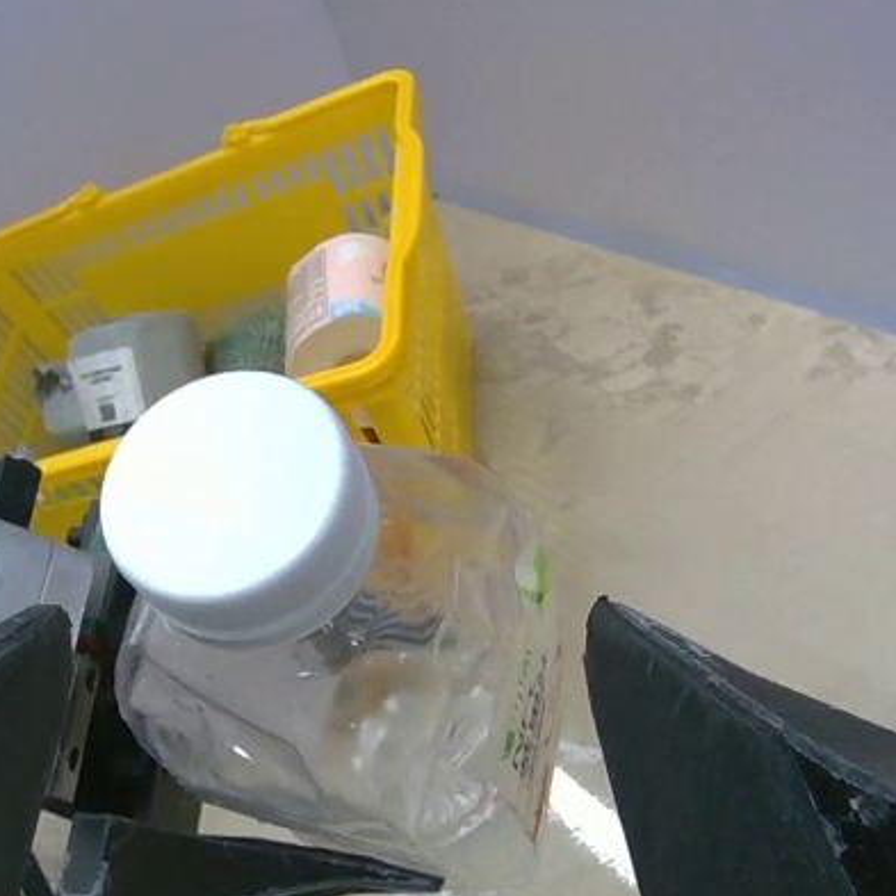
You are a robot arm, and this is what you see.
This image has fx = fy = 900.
Scanning this image left to right, as in English, would you reach the white cap at x=240, y=509 after or before the centre? Before
Which half of a mirrored copy of this photo contains the white cap at x=240, y=509, right or left? Right
If a banner gradually covered the image from the bottom up, which of the bottle at x=338, y=664 or the white cap at x=240, y=509 would be hidden first? The bottle
